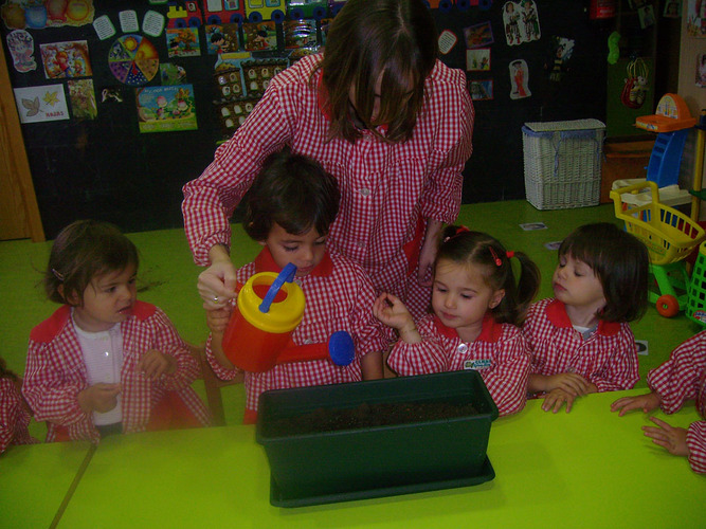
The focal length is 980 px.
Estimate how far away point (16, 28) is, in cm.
462.6
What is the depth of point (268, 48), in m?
4.830
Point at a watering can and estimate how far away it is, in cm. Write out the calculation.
Position in the image: (275, 326)
Edges: (235, 307), (351, 361)
Apparent size = √((351 − 235)² + (361 − 307)²) = 128 px
True size ≈ 23.1 cm
Distance = focal length × true size / apparent size = 980 × 23.1 / 128 = 176.9 cm
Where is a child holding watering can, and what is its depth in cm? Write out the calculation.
Position in the image: (319, 275)
Edges: (293, 154), (304, 385)
Apparent size = √((304 − 293)² + (385 − 154)²) = 231 px
True size ≈ 50.3 cm
Distance = focal length × true size / apparent size = 980 × 50.3 / 231 = 213.4 cm
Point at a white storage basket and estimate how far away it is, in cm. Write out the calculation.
Position in the image: (563, 163)
Edges: (555, 208), (571, 121)
Apparent size = √((571 − 555)² + (208 − 121)²) = 88 px
True size ≈ 44.5 cm
Distance = focal length × true size / apparent size = 980 × 44.5 / 88 = 495.6 cm
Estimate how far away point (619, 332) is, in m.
2.222
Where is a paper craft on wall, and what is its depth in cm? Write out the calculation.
Position in the image: (166, 108)
Edges: (138, 108), (195, 109)
Apparent size = √((195 − 138)² + (109 − 108)²) = 57 px
True size ≈ 28.1 cm
Distance = focal length × true size / apparent size = 980 × 28.1 / 57 = 483.1 cm
